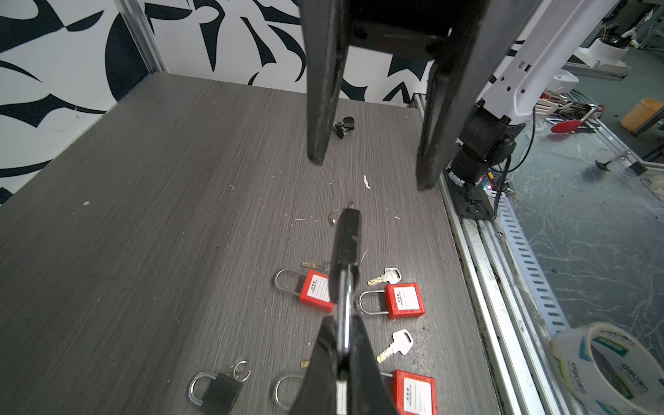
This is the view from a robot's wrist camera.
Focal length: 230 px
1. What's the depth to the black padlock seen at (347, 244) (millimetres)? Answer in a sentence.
Measured from the camera, the black padlock seen at (347, 244) is 94 millimetres away.
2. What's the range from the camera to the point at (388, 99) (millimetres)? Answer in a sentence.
The point at (388, 99) is at a depth of 708 millimetres.
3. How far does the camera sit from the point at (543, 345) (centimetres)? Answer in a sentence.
Looking through the camera, the point at (543, 345) is about 31.4 centimetres away.
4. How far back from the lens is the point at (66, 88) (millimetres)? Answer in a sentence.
Measured from the camera, the point at (66, 88) is 446 millimetres away.
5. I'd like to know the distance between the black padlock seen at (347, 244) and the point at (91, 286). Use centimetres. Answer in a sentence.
The vector from the black padlock seen at (347, 244) to the point at (91, 286) has a length of 39.0 centimetres.
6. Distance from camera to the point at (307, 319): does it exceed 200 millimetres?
Yes
